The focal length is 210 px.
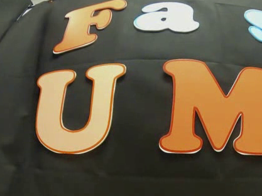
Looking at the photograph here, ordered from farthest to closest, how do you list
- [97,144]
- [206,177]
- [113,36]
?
[113,36]
[97,144]
[206,177]

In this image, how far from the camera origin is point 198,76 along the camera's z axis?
1.943 feet

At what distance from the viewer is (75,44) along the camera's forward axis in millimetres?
754

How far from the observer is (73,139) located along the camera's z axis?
0.574 m

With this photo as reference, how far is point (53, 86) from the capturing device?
67.8 centimetres

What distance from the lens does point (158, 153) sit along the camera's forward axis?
0.519 meters

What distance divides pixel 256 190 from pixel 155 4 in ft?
2.974

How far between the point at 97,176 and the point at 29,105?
1.281 ft

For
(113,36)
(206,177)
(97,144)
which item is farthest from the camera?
(113,36)

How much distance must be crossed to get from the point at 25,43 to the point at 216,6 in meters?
0.827

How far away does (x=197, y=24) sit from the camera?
710mm

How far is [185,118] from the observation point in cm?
54.1

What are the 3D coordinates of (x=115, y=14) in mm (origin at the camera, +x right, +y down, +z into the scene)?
(-86, -423, 813)

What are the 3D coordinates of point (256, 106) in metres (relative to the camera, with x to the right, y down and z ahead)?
(0.369, 0.008, 0.524)

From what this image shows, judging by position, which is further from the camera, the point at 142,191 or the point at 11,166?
the point at 11,166

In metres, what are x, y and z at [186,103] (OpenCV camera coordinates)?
(0.157, 0.015, 0.558)

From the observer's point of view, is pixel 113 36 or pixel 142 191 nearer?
pixel 142 191

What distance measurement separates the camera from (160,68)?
628 millimetres

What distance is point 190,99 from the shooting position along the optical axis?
0.562 metres

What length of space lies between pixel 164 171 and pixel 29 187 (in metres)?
0.462

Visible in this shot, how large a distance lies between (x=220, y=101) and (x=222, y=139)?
13.0 centimetres

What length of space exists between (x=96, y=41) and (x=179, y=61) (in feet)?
1.064

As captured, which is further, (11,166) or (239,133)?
(11,166)
